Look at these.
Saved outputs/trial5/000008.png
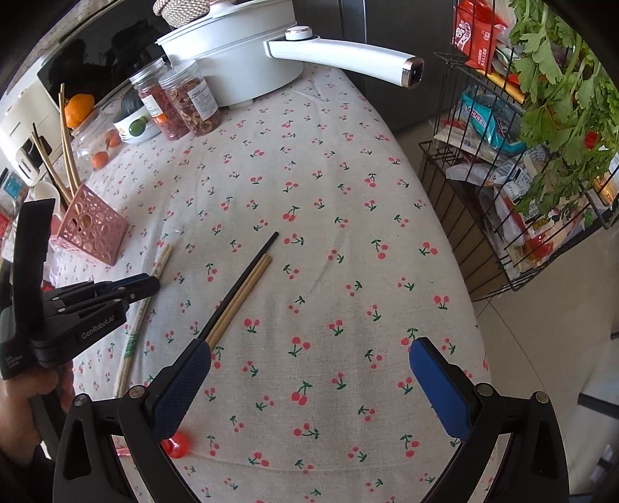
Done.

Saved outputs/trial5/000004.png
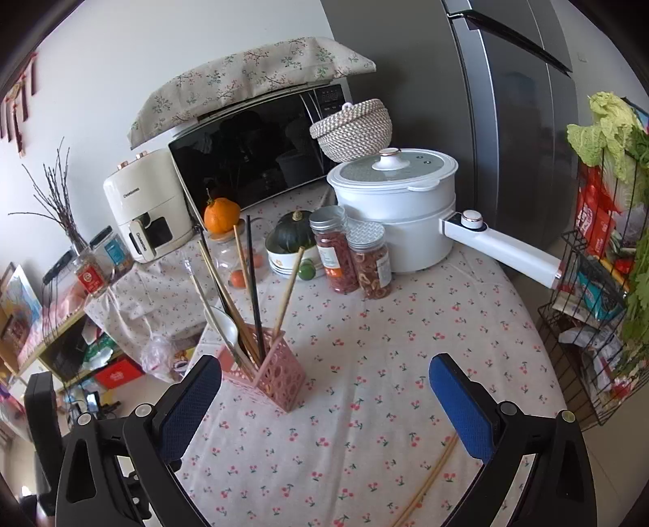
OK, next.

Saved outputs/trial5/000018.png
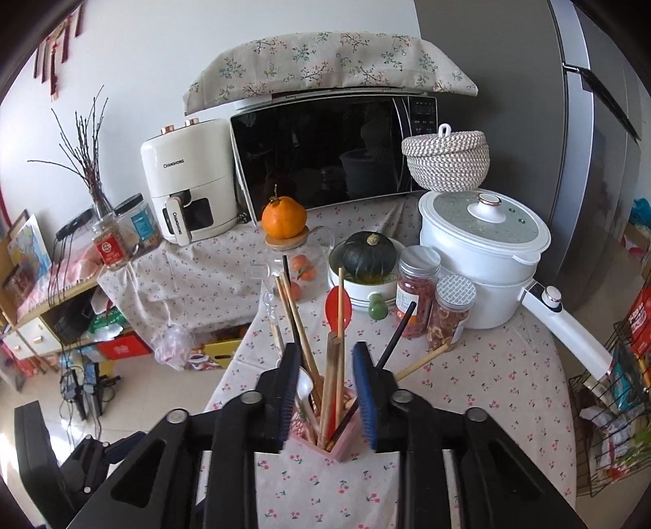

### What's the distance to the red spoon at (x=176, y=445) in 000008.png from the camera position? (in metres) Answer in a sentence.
The red spoon at (x=176, y=445) in 000008.png has a depth from the camera of 0.139 m.

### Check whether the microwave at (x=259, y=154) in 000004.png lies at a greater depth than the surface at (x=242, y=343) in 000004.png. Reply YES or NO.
YES

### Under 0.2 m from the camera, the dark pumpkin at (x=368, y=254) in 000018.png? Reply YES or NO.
NO

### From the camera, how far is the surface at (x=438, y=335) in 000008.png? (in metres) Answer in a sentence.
The surface at (x=438, y=335) in 000008.png has a depth from the camera of 0.154 m.

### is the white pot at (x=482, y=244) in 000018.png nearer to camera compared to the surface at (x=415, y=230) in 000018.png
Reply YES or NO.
YES

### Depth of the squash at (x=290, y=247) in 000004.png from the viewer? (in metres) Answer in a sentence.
The z-distance from the camera to the squash at (x=290, y=247) in 000004.png is 0.473 m.

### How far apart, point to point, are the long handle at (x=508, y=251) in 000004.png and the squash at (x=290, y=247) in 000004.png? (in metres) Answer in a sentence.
From the long handle at (x=508, y=251) in 000004.png to the squash at (x=290, y=247) in 000004.png it is 0.377 m.

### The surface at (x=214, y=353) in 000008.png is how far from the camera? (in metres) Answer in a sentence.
The surface at (x=214, y=353) in 000008.png sits 0.176 m from the camera.

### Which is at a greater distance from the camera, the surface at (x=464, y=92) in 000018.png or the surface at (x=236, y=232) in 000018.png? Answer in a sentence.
Comparing how far the surface at (x=464, y=92) in 000018.png and the surface at (x=236, y=232) in 000018.png are from the camera, the farther is the surface at (x=236, y=232) in 000018.png.

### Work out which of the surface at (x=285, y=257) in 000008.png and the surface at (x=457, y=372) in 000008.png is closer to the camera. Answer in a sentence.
The nearer to the camera, of the surface at (x=285, y=257) in 000008.png and the surface at (x=457, y=372) in 000008.png, is the surface at (x=457, y=372) in 000008.png.

